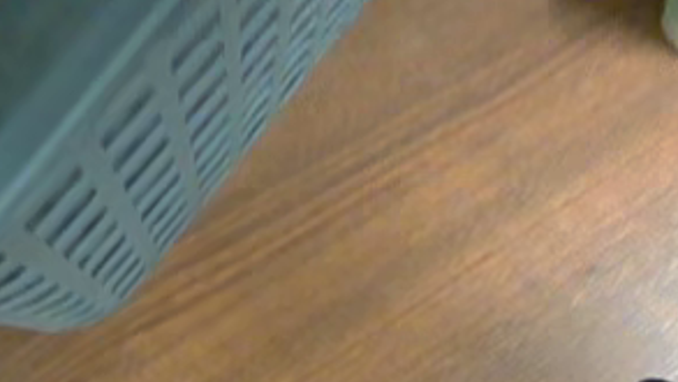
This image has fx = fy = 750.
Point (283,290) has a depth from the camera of 44.5 cm.
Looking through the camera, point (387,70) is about 49.7 cm away.
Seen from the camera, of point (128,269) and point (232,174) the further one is point (232,174).
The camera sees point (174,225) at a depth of 39.2 cm.
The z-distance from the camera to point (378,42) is 50.5 cm.
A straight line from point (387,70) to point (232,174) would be 12.3 cm long.
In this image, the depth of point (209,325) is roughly 43.6 cm.
